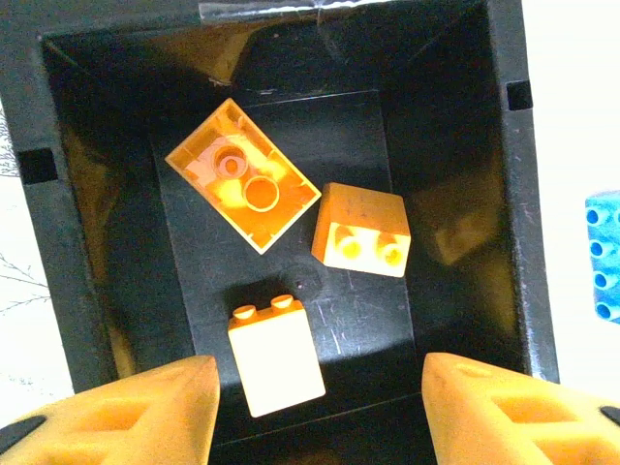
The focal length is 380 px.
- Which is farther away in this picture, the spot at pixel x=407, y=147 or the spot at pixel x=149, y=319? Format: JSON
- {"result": "spot at pixel x=407, y=147"}
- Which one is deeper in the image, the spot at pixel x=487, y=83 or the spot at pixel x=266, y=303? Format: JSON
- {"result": "spot at pixel x=266, y=303"}
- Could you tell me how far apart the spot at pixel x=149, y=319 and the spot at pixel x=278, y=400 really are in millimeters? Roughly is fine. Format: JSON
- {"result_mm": 66}
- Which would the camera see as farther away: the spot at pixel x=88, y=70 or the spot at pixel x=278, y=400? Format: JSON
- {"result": "spot at pixel x=278, y=400"}
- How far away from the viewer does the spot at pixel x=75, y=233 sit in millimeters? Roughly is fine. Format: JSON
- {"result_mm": 80}
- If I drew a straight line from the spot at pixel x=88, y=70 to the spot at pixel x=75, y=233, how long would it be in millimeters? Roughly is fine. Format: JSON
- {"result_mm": 43}
